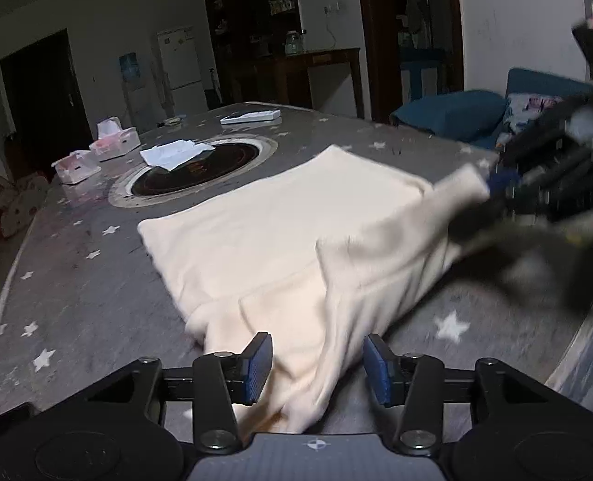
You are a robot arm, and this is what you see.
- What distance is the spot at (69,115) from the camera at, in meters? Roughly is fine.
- Approx. 3.70 meters.
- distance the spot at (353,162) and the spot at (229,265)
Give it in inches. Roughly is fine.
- Approx. 9 inches.
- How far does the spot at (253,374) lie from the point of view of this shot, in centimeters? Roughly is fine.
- Approx. 11 centimeters.
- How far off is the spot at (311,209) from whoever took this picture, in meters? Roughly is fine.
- Approx. 0.35 meters.
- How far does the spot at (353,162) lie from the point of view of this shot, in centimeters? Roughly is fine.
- Approx. 43 centimeters.
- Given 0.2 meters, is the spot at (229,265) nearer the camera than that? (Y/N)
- N.
